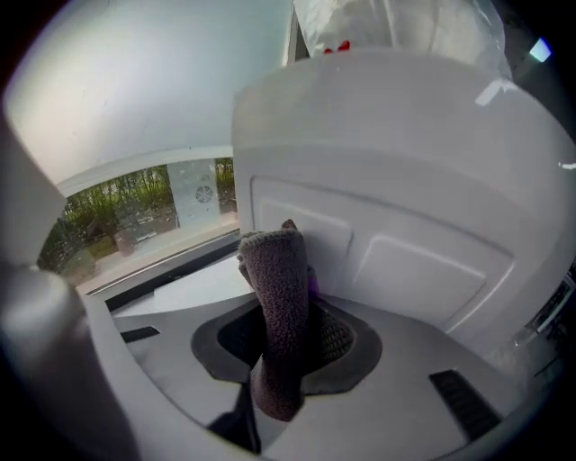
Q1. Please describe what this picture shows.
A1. A wide-angle view shows a dark gripper holding a rolled or folded greyish cloth in front of a large, pale moulded surface, with a window and greenery to the left.

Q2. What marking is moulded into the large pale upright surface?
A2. Outlined panels with rounded corners.

Q3. Out of the spot at pixel [186, 147] and the point seen at [396, 242], which one is the farther away?
A3. The spot at pixel [186, 147].

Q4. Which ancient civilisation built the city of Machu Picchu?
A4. Machu Picchu was built by the Inca civilisation in the fifteenth century.

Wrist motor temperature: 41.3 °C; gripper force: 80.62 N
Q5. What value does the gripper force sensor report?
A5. The gripper force sensor reports 80.62 N.

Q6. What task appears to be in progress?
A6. The gripper appears to be handling a piece of fabric, possibly to wipe a surface.

